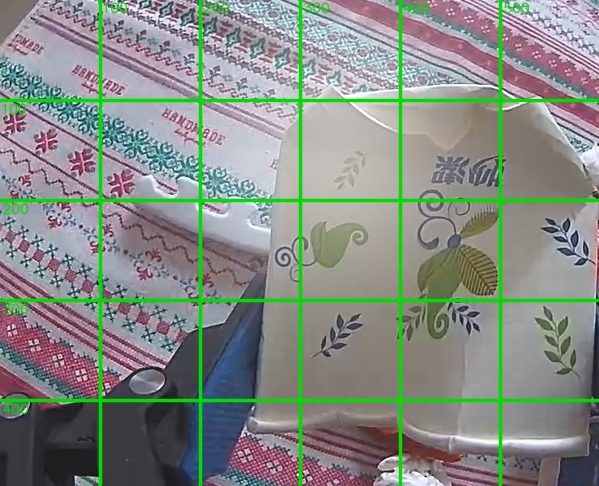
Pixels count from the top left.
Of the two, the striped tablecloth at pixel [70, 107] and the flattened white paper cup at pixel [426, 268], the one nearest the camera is the flattened white paper cup.
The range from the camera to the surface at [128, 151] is 262 mm.
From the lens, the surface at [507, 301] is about 94 mm away.
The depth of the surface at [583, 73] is 312 mm.
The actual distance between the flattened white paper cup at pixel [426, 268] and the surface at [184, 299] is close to 167 mm.
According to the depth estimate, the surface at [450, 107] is 102 mm from the camera.
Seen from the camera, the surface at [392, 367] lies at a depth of 98 mm.
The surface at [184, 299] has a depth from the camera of 242 mm.
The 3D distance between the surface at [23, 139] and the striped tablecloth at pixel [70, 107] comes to 35 mm.
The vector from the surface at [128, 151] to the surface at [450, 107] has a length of 207 mm.
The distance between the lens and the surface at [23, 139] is 255 mm.
